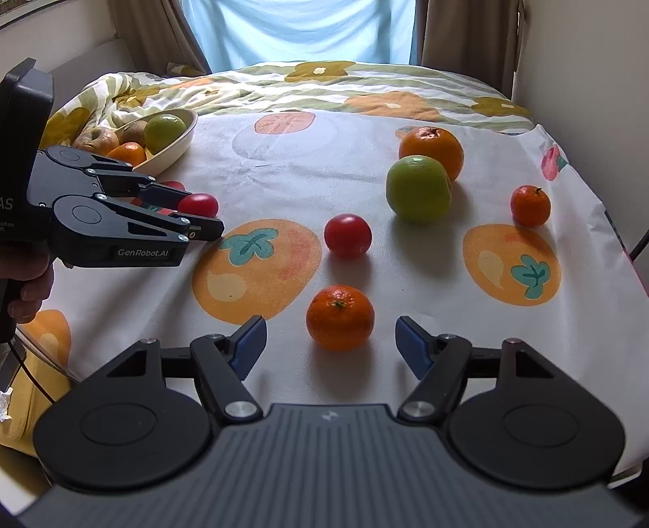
The spot at pixel (214, 278) is how far from the camera? (Unit: meters)
0.207 meters
Distance of the spot at pixel (445, 200) from the lens? (Unit: meters)
0.205 meters
I want the one farther from the camera, the spot at pixel (525, 417) or the spot at pixel (286, 383).
The spot at pixel (286, 383)
depth of the spot at pixel (503, 332)
(Unit: meters)
0.164 meters
Check the photo: how much farther is the spot at pixel (554, 121) than the spot at pixel (123, 403)? (Unit: meters)
0.768 meters
If I drew a straight line from the spot at pixel (445, 200) to the spot at pixel (525, 417), how long would it be? (Unit: meters)
0.178 meters
